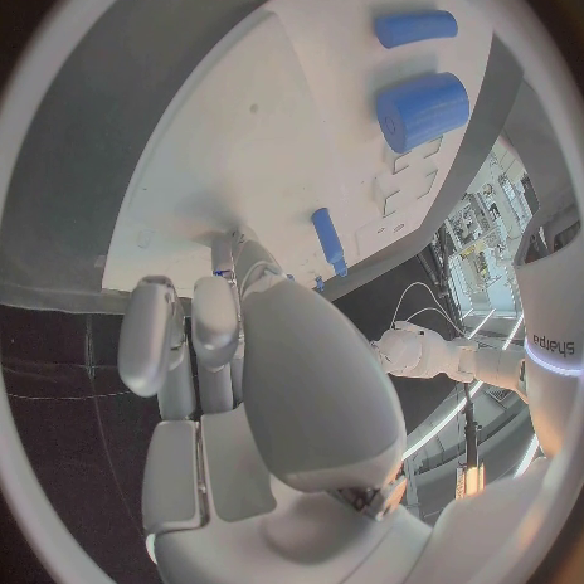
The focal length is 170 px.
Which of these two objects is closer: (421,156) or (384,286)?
(421,156)

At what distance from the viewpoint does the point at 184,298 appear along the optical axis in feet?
0.76

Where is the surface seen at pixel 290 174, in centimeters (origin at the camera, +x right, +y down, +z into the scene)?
(-0.1, -6.8, 11.1)

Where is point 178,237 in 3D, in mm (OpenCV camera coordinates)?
(-95, -37, 120)

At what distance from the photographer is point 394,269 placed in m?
0.71

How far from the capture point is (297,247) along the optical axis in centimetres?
21.4

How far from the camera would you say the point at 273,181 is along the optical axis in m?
0.11

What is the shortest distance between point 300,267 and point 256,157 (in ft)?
0.63

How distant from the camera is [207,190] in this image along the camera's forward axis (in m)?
0.10

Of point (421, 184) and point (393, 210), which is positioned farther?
point (393, 210)

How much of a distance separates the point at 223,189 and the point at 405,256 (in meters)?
0.68

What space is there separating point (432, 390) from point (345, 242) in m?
1.22

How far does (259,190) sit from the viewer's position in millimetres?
114

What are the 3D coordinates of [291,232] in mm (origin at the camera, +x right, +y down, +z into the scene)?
(-1, -51, 176)

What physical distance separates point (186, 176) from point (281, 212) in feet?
0.27

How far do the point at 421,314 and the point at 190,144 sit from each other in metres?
0.89

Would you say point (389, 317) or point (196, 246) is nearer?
point (196, 246)

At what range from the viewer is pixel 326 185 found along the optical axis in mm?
133

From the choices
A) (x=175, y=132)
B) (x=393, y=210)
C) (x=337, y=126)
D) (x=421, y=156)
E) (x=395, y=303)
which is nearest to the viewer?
(x=175, y=132)

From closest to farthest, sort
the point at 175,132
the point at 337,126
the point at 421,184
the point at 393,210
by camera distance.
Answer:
the point at 175,132
the point at 337,126
the point at 421,184
the point at 393,210

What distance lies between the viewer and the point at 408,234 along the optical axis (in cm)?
34.2

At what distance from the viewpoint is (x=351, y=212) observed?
0.18 meters

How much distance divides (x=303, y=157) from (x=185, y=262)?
0.14m
